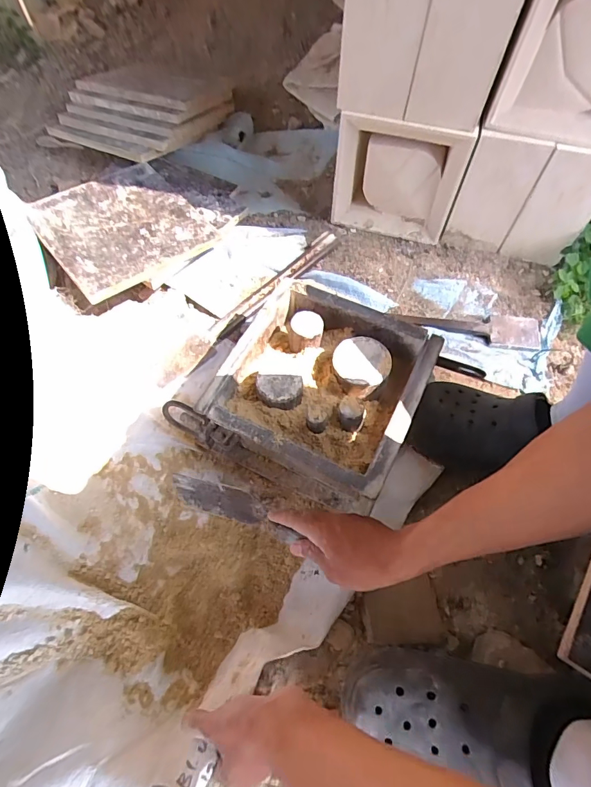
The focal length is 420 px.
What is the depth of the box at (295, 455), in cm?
54.9
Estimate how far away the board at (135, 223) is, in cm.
73.0
